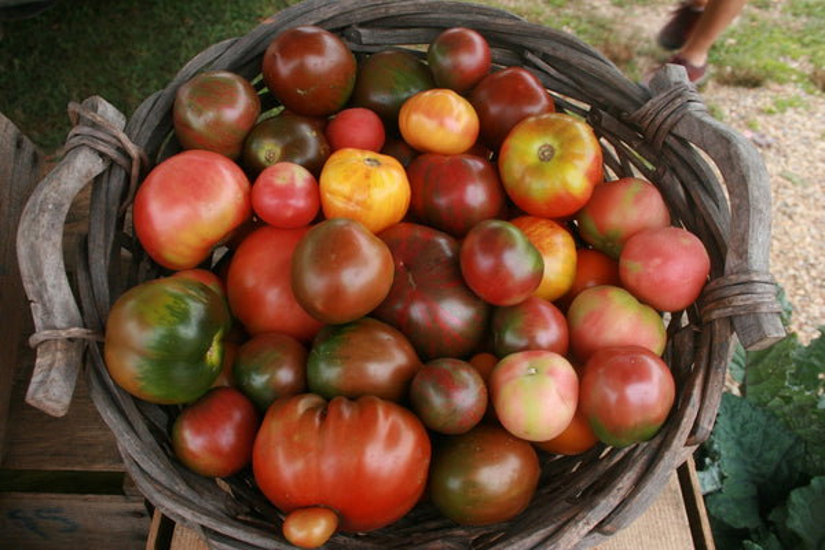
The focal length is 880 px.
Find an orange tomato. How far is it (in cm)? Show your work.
Position in the image: (365, 187)
Edges: (321, 172), (409, 204)
Size in the image = √((409 - 321)² + (204 - 172)²) = 94 px
True size ≈ 6.6 cm
Depth = focal length · true size / size in the image = 880 · 6.6 / 94 = 61.8 cm
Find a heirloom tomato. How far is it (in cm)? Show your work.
Position in the image: (343, 458)
Edges: (255, 446), (426, 470)
Size in the image = √((426 - 255)² + (470 - 446)²) = 173 px
True size ≈ 10.5 cm
Depth = focal length · true size / size in the image = 880 · 10.5 / 173 = 53.4 cm
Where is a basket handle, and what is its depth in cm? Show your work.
Position in the image: (47, 256)
Edges: (41, 410), (83, 102)
Size in the image = √((83 - 41)² + (410 - 102)²) = 311 px
True size ≈ 19.4 cm
Depth = focal length · true size / size in the image = 880 · 19.4 / 311 = 54.9 cm
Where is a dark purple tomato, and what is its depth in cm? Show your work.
Position in the image: (431, 293)
Edges: (402, 223), (459, 358)
Size in the image = √((459 - 402)² + (358 - 223)²) = 147 px
True size ≈ 10.1 cm
Depth = focal length · true size / size in the image = 880 · 10.1 / 147 = 60.5 cm
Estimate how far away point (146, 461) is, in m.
0.535
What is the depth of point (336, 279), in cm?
55.1
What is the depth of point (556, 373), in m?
0.559
